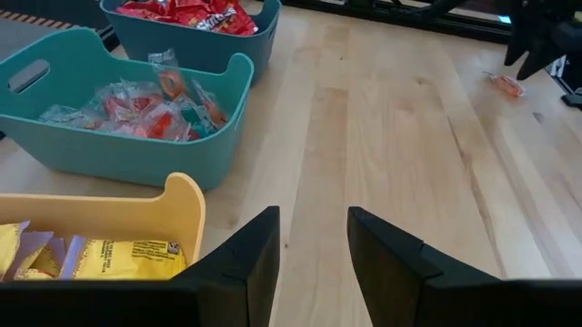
Suppose the yellow bin at pixel (165, 218) gets bumped leftward in the photo. Does that move it toward the centre?
(1) yes
(2) no
Answer: 2
If I nudge the yellow packet at pixel (100, 259) horizontally to decrease its separation from the gripper, does it move left or right?
(1) left
(2) right
Answer: 2
